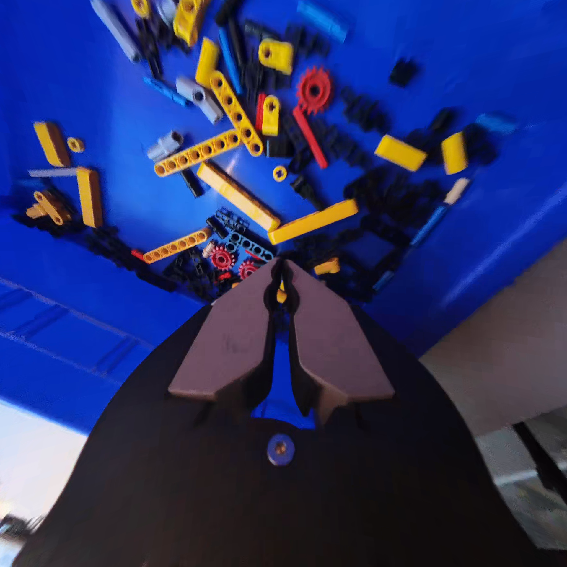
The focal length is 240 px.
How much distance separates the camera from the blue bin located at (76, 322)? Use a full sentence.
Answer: From the viewpoint of this photo, the blue bin located at (76, 322) is 14.5 cm away.
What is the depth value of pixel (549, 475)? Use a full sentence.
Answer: The distance between the lens and pixel (549, 475) is 54.9 cm.
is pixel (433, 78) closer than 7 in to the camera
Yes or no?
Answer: yes
